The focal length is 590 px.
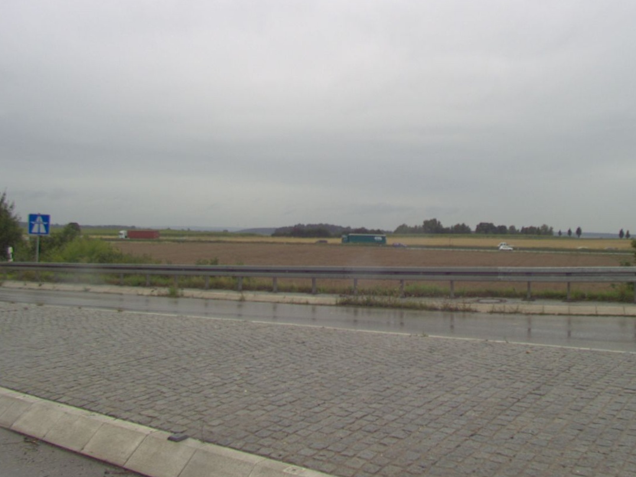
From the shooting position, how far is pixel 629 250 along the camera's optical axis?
1907 cm

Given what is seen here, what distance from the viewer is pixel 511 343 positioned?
41.3ft

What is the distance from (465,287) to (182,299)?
26.2 ft

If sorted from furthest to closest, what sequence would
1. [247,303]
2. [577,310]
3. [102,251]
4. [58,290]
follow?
[102,251] → [58,290] → [247,303] → [577,310]

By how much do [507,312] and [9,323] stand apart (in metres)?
9.07

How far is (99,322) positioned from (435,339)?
7.38 meters

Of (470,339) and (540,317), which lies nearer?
(540,317)

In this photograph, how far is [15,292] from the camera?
20536 mm

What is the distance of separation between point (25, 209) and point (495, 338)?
20.2m

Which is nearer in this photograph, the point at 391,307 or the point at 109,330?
the point at 109,330

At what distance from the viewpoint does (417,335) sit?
13.8 meters

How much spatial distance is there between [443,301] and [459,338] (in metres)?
0.91

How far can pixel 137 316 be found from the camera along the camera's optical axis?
1012cm

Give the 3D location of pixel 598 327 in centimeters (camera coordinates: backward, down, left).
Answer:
(-1192, 181, -586)

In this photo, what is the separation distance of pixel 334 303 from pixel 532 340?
460 centimetres

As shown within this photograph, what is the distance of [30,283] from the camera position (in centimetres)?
2405

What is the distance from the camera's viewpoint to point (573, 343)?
39.5 feet

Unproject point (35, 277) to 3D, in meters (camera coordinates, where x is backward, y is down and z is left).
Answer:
(-23.74, 1.46, 10.93)

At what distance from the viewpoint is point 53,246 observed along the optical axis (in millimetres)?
35349

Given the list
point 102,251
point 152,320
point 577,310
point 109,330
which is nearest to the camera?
point 109,330

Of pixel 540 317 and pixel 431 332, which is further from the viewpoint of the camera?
pixel 431 332

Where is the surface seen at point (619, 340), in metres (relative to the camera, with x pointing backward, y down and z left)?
(-11.63, 2.04, -6.17)

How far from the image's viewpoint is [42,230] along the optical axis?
83.5ft
